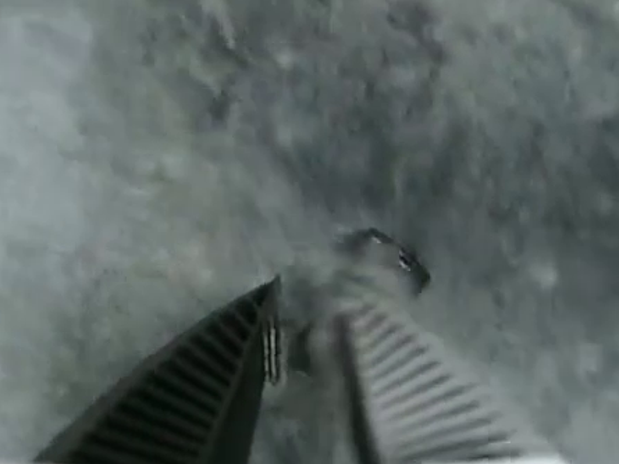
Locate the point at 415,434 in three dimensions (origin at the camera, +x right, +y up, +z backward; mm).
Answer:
(15, -28, -88)

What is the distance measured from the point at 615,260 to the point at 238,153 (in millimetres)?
92

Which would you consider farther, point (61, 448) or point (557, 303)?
point (557, 303)

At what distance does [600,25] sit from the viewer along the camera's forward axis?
133 mm

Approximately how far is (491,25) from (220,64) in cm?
7.0

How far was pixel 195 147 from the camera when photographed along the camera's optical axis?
0.168 m

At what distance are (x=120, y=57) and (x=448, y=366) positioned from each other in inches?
5.13

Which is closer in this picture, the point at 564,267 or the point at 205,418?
the point at 205,418

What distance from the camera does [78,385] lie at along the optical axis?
0.180 m

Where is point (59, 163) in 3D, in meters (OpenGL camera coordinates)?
(-0.074, 0.020, -0.185)

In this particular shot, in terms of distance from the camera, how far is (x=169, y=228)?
0.559 feet

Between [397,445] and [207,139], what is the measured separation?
0.342 ft

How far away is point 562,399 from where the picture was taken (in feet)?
0.441

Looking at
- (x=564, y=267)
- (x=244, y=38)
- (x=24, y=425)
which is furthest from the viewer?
(x=24, y=425)

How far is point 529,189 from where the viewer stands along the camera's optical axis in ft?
0.451

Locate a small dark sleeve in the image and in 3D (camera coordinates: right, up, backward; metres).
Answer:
[383,261], at (0.017, -0.007, -0.148)

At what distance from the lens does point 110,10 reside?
0.181m

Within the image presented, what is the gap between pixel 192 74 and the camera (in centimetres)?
16.9
